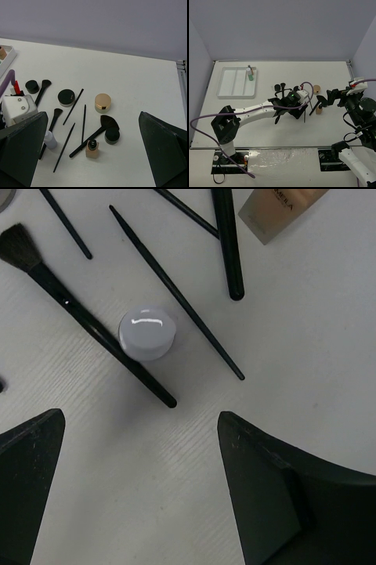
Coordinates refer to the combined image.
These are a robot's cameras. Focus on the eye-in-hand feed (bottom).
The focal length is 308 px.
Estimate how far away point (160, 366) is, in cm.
23.3
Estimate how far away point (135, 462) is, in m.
0.242
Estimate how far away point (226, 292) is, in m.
0.228
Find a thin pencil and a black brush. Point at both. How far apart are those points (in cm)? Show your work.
Thin pencil: pixel (175, 291), depth ≈ 22.5 cm
Black brush: pixel (73, 307), depth ≈ 22.0 cm
Difference in the image plane ≈ 7.5 cm
Depth difference = 22.5 − 22.0 = 0.5 cm
Distance = √(difference in the image plane² + depth difference²) = √(7.5² + 0.5²) = 7.5 cm
